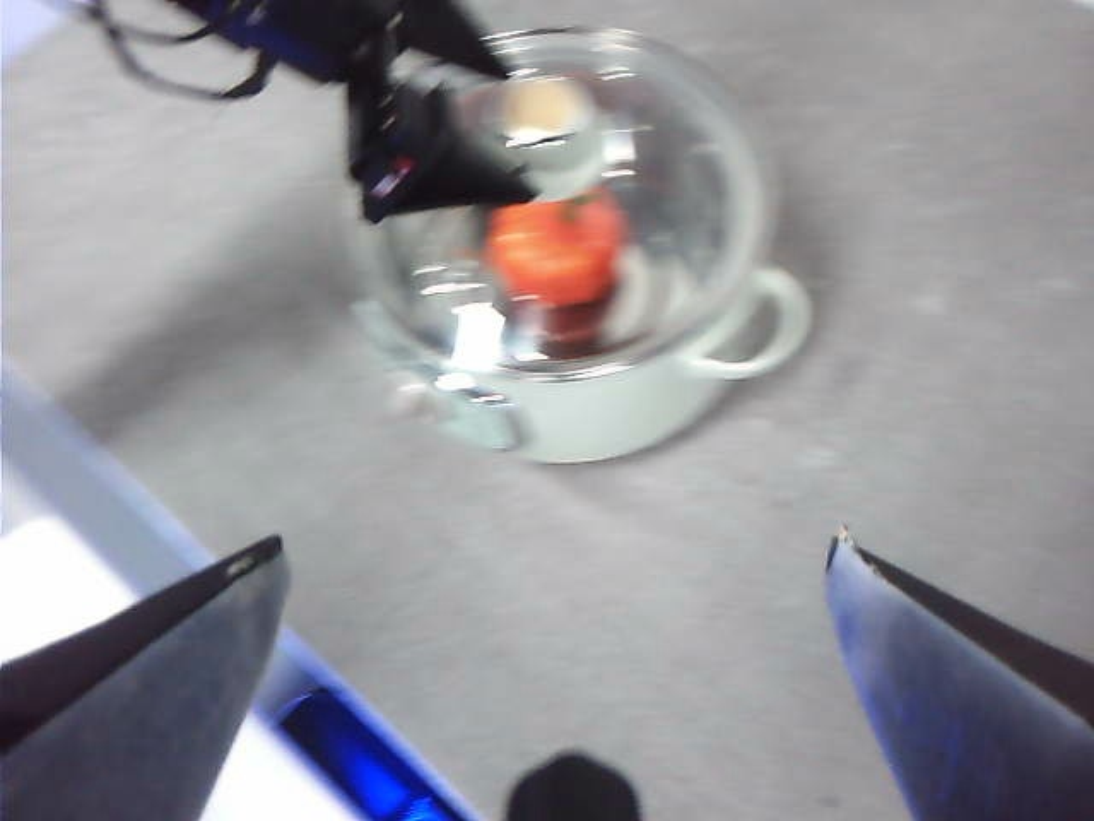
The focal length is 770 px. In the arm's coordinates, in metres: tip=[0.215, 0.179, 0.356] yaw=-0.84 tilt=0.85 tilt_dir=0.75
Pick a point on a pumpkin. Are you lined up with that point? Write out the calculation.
Pumpkin: pixel (558, 250)
Going straight down, the gripper lands at: (571, 734)
Offset right in the picture: about -0.007 m
Offset up in the picture: about 0.253 m
Picture right, in the arm's axes = (cos(yaw), sin(yaw)) = (cos(-0.84), sin(-0.84)) = (0.667, -0.745)
Picture up, in the arm's axes = (-sin(yaw), cos(yaw)) = (0.745, 0.667)
Move = offset right * picture right + offset up * picture up = -0.007 * (0.667, -0.745) + 0.253 * (0.745, 0.667) = (0.184, 0.174) m
Goal = tip + move = (0.215, 0.179) + (0.184, 0.174) = (0.399, 0.353) m
Length of the move = sqrt(0.184^2 + 0.174^2) = 0.253 m
Lined up (within 0.02 m)? 0.253 >= 0.02, so no
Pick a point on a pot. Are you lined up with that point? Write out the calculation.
Pot: pixel (599, 419)
Going straight down, the gripper lands at: (571, 734)
Offset right in the picture: about 0.016 m
Offset up in the picture: about 0.151 m
Picture right, in the arm's axes = (cos(yaw), sin(yaw)) = (cos(-0.84), sin(-0.84)) = (0.667, -0.745)
Picture up, in the arm's axes = (-sin(yaw), cos(yaw)) = (0.745, 0.667)
Move = offset right * picture right + offset up * picture up = 0.016 * (0.667, -0.745) + 0.151 * (0.745, 0.667) = (0.123, 0.089) m
Goal = tip + move = (0.215, 0.179) + (0.123, 0.089) = (0.338, 0.268) m
Length of the move = sqrt(0.123^2 + 0.089^2) = 0.152 m
Lined up (within 0.02 m)? 0.152 >= 0.02, so no
